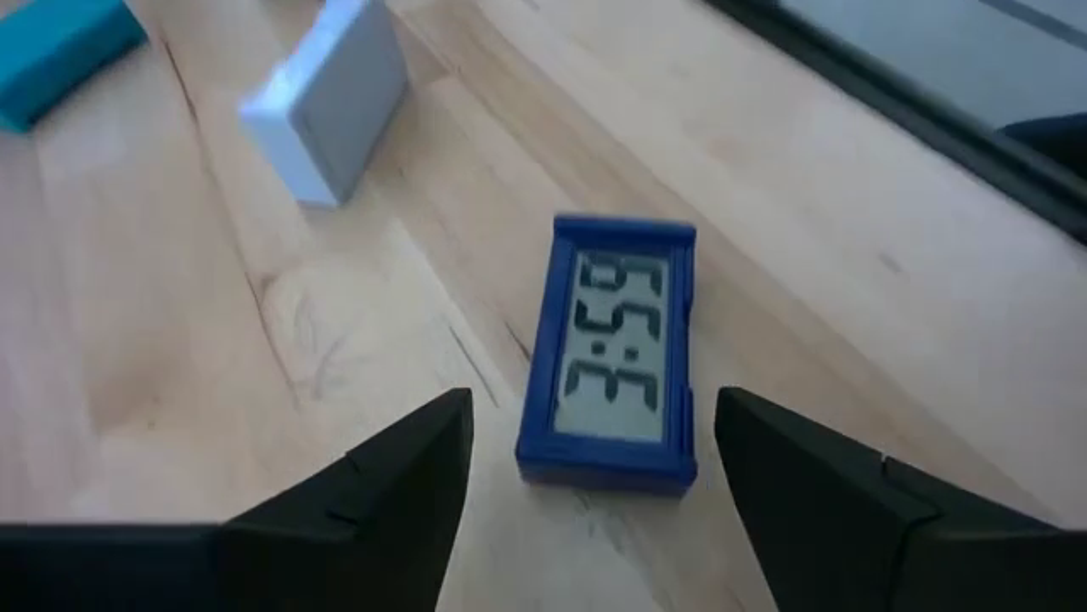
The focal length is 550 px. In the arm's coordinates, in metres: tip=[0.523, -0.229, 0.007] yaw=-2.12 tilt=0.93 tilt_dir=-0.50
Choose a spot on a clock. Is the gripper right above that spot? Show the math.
Clock: pixel (613, 369)
Going straight down, the gripper lands at: (599, 413)
Error right in the image: about 0.003 m
Error up in the image: about 0.010 m
Image right, in the arm's axes = (cos(yaw), sin(yaw)) = (cos(-2.12), sin(-2.12)) = (-0.522, -0.853)
Image up, in the arm's axes = (-sin(yaw), cos(yaw)) = (0.853, -0.522)
Move = error right * image right + error up * image up = 0.003 * (-0.522, -0.853) + 0.010 * (0.853, -0.522) = (0.007, -0.008) m
Goal = tip + move = (0.523, -0.229) + (0.007, -0.008) = (0.530, -0.237) m
Length of the move = sqrt(0.007^2 + (-0.008)^2) = 0.011 m
Lined up (within 0.02 m)? 0.011 < 0.02, so yes
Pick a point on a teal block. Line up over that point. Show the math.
Teal block: pixel (61, 50)
Going straight down, the gripper lands at: (599, 413)
Error right in the image: about -0.185 m
Error up in the image: about 0.141 m
Image right, in the arm's axes = (cos(yaw), sin(yaw)) = (cos(-2.12), sin(-2.12)) = (-0.522, -0.853)
Image up, in the arm's axes = (-sin(yaw), cos(yaw)) = (0.853, -0.522)
Move = error right * image right + error up * image up = -0.185 * (-0.522, -0.853) + 0.141 * (0.853, -0.522) = (0.217, 0.084) m
Goal = tip + move = (0.523, -0.229) + (0.217, 0.084) = (0.740, -0.145) m
Length of the move = sqrt(0.217^2 + 0.084^2) = 0.233 m
Already lined up (within 0.02 m)? 0.233 >= 0.02, so no
